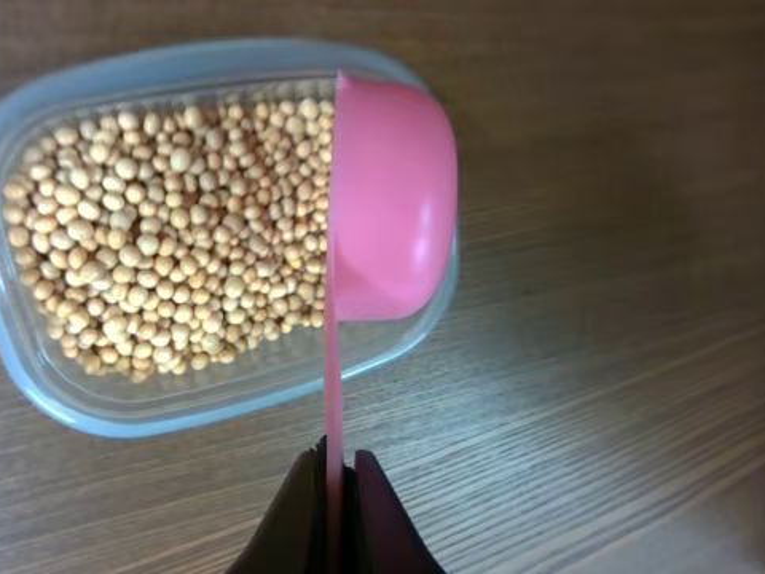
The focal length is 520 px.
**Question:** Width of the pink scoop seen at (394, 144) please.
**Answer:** around 0.034 m

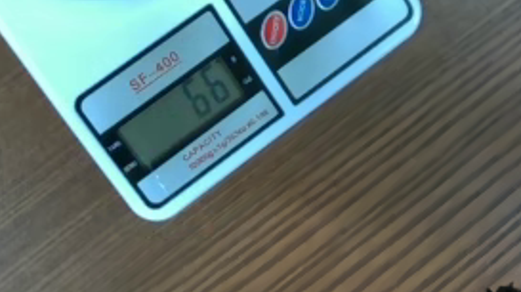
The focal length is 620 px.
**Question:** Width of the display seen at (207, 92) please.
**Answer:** around 0.019 m

